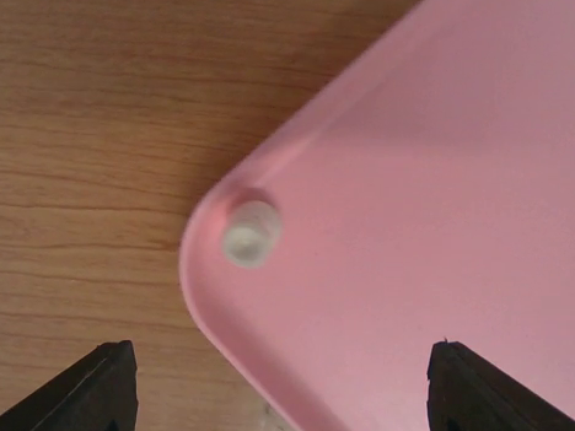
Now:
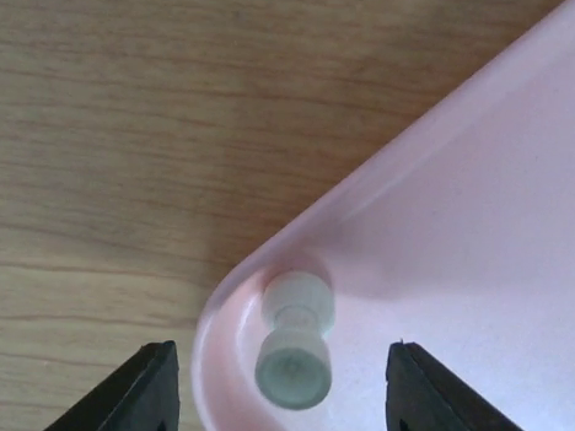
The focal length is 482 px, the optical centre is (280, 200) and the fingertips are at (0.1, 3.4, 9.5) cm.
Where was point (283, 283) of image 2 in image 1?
[240, 207]
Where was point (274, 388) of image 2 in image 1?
[236, 258]
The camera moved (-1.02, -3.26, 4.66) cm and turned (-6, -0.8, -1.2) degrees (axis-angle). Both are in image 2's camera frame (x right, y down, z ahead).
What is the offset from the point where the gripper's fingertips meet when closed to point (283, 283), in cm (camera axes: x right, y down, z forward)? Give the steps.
In image 1: (240, 207)
Lens distortion: small
Without the rotation = (240, 207) rotated by (6, 0.8, 1.2) degrees = (247, 156)
Parallax in y = 156 - 283 = -127 px
Pixels from centre = 156 - 200 = -44 px
Depth = (focal length × move down - pixels from centre × move ahead) / parallax = (482 × (-3.26) - (-44) × 4.66) / (-127) = (-1571.32 - (-205.04)) / (-127) = -1366.28 / (-127) = 10.8 cm
Right of the camera = (x - centre x) × depth / focal length = (283 - 280) × 10.8 / 482 = 0.1 cm
Down from the camera = (y - centre y) × depth / focal length = (283 - 200) × 10.8 / 482 = 1.9 cm
From the fingertips = (right, down, depth) - fingertips = (0.1, 1.9, 10.8) - (0.1, 3.4, 9.5) = (0.0, -1.5, 1.3) cm
If I closed now, would that point be between the fingertips? no
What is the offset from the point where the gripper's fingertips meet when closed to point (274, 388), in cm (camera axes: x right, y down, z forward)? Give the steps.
In image 1: (236, 258)
Lens distortion: small
Without the rotation = (236, 258) rotated by (6, 0.8, 1.2) degrees = (242, 206)
Parallax in y = 206 - 388 = -182 px
Pixels from centre = 206 - 200 = 6 px
Depth = (focal length × move down - pixels from centre × move ahead) / parallax = (482 × (-3.26) - 6 × 4.66) / (-182) = (-1571.32 - 27.96) / (-182) = -1599.28 / (-182) = 8.8 cm
Right of the camera = (x - centre x) × depth / focal length = (274 - 280) × 8.8 / 482 = -0.1 cm
Down from the camera = (y - centre y) × depth / focal length = (388 - 200) × 8.8 / 482 = 3.4 cm
From the fingertips = (right, down, depth) - fingertips = (-0.1, 3.4, 8.8) - (0.1, 3.4, 9.5) = (-0.2, 0.0, -0.7) cm
If I closed now, would that point be between the fingertips? yes
